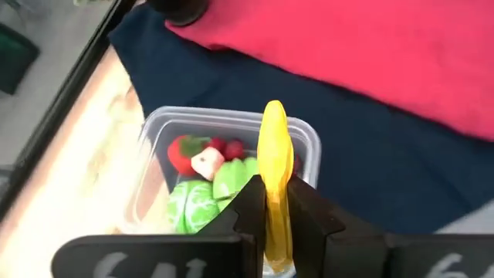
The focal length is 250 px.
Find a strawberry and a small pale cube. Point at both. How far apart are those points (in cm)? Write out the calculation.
Strawberry: pixel (181, 151), depth ~ 24.9 cm
Small pale cube: pixel (206, 164), depth ~ 23.1 cm
Gap in the image plane ~ 3.0 cm
Depth gap = 24.9 - 23.1 = 1.8 cm
Total distance = sqrt(gap in the image plane**2 + depth gap**2) = sqrt(3.0**2 + 1.8**2) = 3.5 cm
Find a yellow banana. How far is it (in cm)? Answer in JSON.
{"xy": [275, 177], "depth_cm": 9.6}
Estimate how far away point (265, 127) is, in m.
0.11
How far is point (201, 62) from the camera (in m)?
0.32
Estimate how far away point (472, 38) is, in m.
0.21
